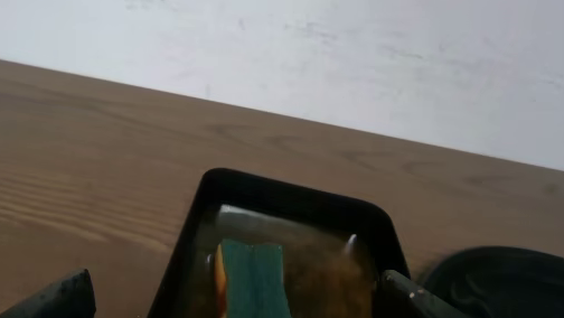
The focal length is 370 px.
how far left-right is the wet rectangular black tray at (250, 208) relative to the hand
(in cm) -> right by 1.6
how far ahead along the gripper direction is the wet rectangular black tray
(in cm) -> 24.5
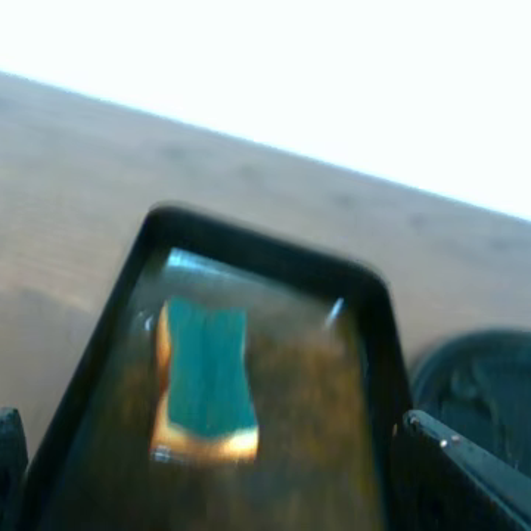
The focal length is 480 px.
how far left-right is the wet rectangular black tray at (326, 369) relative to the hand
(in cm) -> right by 8.0
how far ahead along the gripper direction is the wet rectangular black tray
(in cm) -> 19.3
